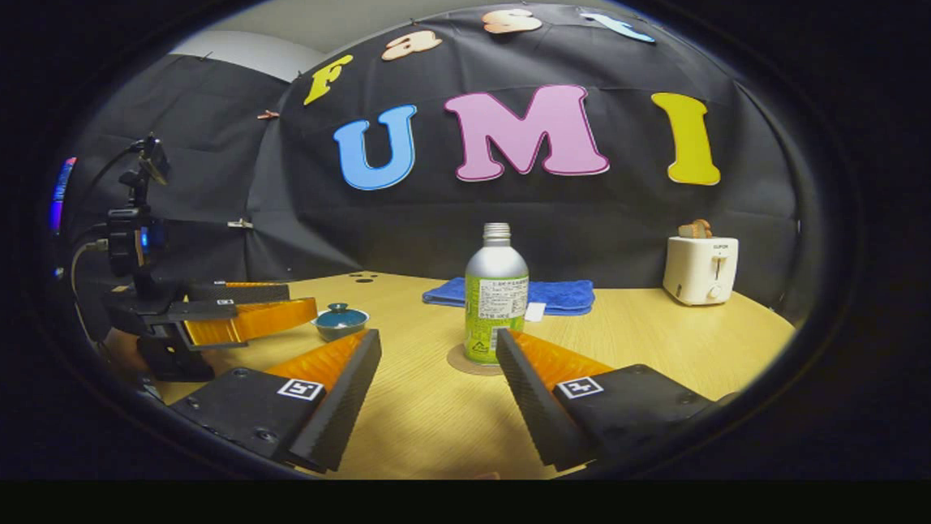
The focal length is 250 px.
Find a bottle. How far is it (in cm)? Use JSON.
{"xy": [498, 271], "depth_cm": 21.7}
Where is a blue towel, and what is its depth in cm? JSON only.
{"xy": [444, 295], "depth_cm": 49.4}
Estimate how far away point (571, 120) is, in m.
0.452
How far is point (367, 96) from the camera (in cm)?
65.4
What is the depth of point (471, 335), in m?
0.237
